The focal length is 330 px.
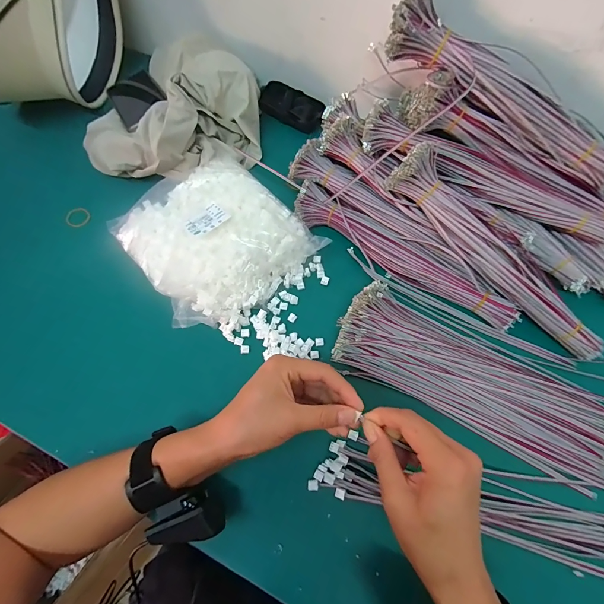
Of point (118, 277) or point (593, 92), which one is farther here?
point (118, 277)

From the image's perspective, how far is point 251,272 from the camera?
1.287ft

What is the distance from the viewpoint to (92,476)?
0.958 ft

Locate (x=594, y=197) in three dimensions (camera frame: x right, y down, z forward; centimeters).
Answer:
(34.4, -12.2, 39.3)

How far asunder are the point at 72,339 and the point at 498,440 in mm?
995

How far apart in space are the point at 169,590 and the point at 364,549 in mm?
242

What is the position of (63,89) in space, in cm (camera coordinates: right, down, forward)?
(-34.5, -30.7, 48.4)

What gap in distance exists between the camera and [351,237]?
1.374 feet

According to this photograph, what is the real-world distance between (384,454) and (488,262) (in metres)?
0.240

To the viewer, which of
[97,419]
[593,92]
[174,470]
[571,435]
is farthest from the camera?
[97,419]

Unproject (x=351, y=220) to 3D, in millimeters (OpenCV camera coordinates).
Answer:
(62, -102, 419)

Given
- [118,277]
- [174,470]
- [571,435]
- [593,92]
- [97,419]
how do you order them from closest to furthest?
1. [174,470]
2. [571,435]
3. [593,92]
4. [118,277]
5. [97,419]

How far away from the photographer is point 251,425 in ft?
0.874

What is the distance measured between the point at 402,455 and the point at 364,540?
111 mm

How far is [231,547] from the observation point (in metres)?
0.323

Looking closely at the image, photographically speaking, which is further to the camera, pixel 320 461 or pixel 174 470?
pixel 320 461

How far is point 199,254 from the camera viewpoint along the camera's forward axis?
0.379 metres

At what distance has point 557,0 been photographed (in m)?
0.318

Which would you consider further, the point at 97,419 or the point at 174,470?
the point at 97,419

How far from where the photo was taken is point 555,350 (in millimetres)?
374

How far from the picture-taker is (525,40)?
356mm

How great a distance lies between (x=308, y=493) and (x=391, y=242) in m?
0.294

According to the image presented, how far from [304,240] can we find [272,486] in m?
0.280
